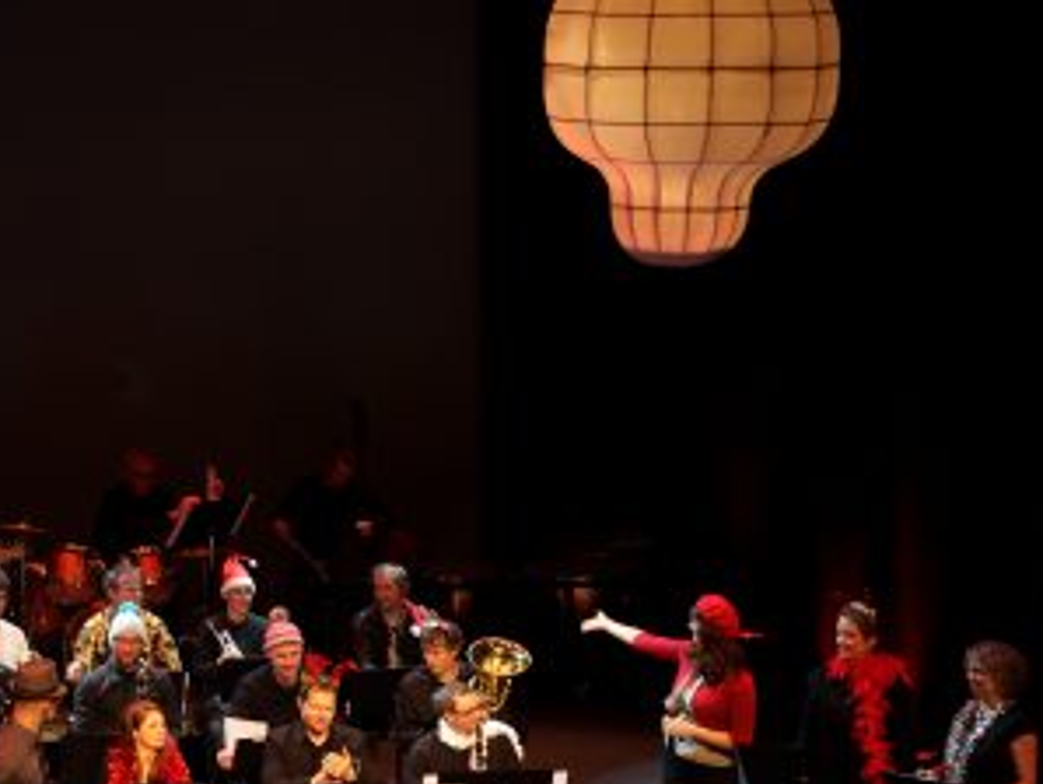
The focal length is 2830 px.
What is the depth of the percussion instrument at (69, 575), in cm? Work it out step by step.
Edge pixels: (72, 542), (72, 607)
Real span: about 37.1 cm
Span in pixels = 607 - 542 = 65 px
Depth = focal length * real span / span in pixels = 2830 * 37.1 / 65 = 1615.3 cm
